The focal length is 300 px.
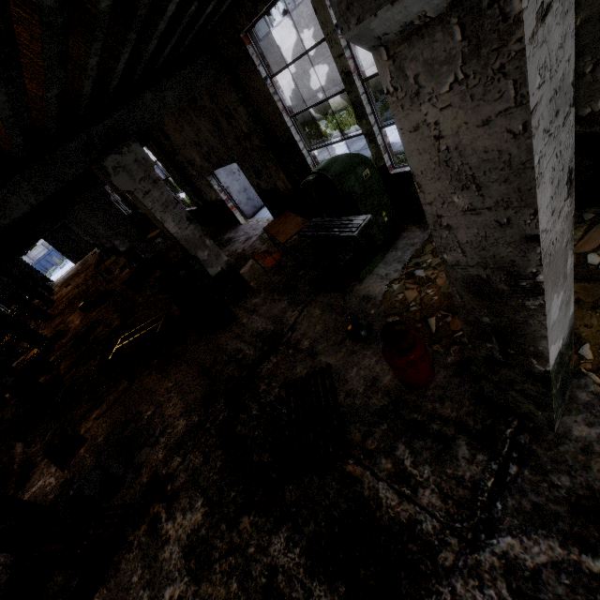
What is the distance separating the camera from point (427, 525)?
2.73m

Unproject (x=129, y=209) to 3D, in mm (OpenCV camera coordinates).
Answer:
(-13240, -7040, 23344)

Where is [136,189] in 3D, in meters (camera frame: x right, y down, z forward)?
(-3.01, -2.03, 5.53)

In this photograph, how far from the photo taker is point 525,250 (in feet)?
5.11

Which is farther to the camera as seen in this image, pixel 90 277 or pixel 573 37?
pixel 90 277

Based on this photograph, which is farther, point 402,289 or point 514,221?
point 402,289

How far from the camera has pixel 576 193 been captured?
3896 millimetres

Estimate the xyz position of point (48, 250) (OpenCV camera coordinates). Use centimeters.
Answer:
(-4284, -838, 5106)

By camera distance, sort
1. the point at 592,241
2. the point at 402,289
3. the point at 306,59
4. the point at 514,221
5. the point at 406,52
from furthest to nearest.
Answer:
the point at 306,59, the point at 402,289, the point at 592,241, the point at 514,221, the point at 406,52

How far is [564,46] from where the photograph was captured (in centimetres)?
123

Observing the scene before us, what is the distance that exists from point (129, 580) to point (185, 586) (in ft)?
3.35

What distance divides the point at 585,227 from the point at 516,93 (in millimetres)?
3078

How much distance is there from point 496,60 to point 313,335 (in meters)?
4.49

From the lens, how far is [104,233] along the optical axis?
15281mm

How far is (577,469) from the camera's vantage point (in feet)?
8.15

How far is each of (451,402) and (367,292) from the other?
94.6 inches

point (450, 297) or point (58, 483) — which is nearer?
point (450, 297)

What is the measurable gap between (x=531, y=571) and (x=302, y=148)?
7.25 m

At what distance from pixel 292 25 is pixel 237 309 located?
16.0 meters

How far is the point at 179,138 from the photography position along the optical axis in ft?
32.1

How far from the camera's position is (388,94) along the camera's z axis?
54.8 inches

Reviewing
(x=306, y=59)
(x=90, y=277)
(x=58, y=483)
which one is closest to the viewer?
(x=58, y=483)

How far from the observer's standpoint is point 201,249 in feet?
21.2
